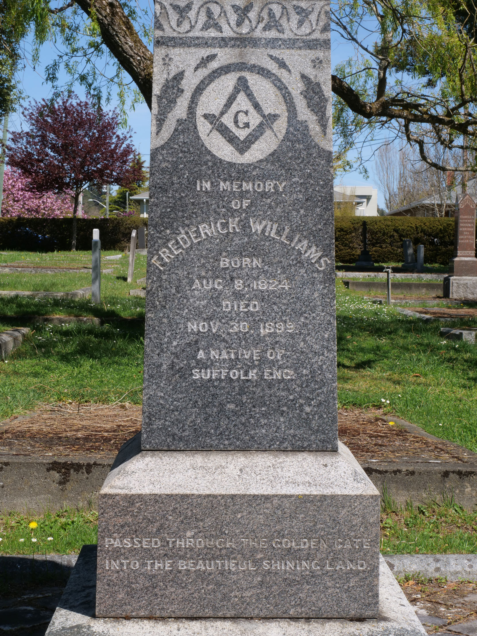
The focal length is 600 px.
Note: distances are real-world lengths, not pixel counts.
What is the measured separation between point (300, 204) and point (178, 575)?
1.54 metres

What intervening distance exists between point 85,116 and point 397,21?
25.8 meters

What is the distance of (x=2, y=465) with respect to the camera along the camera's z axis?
12.0 feet

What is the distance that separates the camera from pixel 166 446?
2.47 metres

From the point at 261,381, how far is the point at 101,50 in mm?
6982

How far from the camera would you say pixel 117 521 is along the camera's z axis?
226 centimetres

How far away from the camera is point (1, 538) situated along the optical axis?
3379 millimetres

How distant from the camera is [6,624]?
2.52 m

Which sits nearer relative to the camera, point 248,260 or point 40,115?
point 248,260

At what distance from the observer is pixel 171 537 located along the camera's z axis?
2281mm

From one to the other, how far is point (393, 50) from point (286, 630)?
8349 millimetres

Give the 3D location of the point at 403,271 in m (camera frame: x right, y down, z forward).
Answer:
(6.69, -1.89, 24.34)

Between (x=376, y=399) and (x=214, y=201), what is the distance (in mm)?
3698

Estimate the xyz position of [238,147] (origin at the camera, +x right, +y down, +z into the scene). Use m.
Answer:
(0.00, -0.71, 2.51)

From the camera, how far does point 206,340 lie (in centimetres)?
249

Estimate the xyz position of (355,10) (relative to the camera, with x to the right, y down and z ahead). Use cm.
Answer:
(163, -430, 838)

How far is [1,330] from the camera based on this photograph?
7.61 m

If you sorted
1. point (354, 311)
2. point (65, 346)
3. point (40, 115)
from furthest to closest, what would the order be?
point (354, 311)
point (40, 115)
point (65, 346)

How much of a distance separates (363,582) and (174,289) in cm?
136

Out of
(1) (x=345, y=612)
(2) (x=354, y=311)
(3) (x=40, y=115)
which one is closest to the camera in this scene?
(1) (x=345, y=612)

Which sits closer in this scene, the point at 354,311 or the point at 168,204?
the point at 168,204

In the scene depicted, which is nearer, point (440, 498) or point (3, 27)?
point (440, 498)

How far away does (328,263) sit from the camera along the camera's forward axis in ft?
8.16
